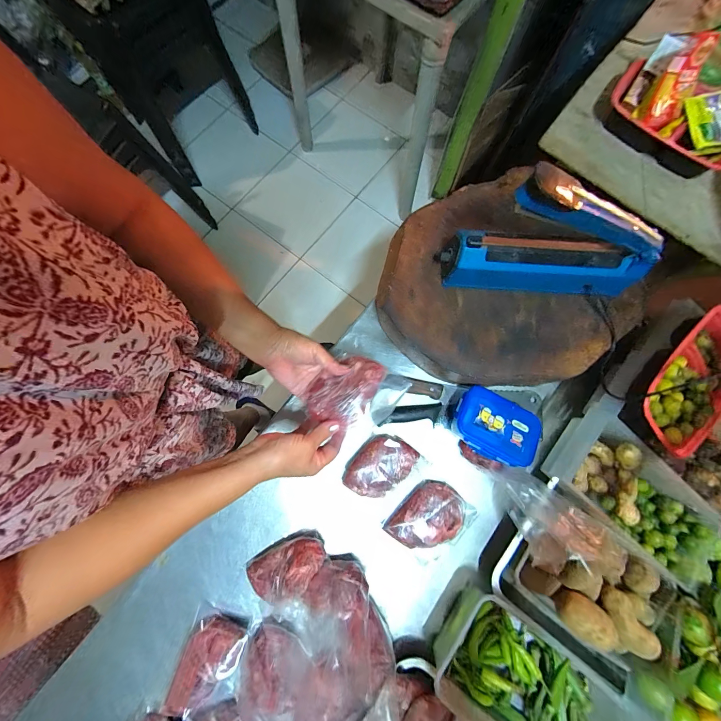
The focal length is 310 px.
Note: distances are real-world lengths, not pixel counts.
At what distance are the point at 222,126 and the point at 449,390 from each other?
1.671 metres

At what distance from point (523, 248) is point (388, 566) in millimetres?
702

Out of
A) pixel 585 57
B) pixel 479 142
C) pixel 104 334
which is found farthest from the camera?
pixel 479 142

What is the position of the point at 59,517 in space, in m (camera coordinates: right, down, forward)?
(-0.213, 0.111, 0.222)

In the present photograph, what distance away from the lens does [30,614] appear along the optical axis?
24.8 cm

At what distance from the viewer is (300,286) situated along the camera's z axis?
4.374ft

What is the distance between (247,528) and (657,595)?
671mm

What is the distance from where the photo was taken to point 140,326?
22.1 centimetres

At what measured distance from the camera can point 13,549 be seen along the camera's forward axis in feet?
0.653

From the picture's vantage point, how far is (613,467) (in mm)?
513

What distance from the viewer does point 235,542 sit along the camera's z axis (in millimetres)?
542

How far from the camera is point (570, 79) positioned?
2.824 ft

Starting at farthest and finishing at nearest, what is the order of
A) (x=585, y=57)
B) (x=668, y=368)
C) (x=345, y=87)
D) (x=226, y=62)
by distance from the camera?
(x=345, y=87) → (x=226, y=62) → (x=585, y=57) → (x=668, y=368)

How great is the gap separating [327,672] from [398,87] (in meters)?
2.056

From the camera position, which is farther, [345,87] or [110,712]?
[345,87]

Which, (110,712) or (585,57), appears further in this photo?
(585,57)

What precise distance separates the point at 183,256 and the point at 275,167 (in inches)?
54.08

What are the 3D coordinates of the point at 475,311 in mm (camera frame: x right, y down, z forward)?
(196, -83, 536)

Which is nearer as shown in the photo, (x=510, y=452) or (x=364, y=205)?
(x=510, y=452)

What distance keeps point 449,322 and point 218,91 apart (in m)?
1.626

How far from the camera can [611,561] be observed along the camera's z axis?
41.6 centimetres

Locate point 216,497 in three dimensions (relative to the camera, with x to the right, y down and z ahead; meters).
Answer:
(-0.157, 0.148, 0.341)

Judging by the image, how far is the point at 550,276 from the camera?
49.4cm
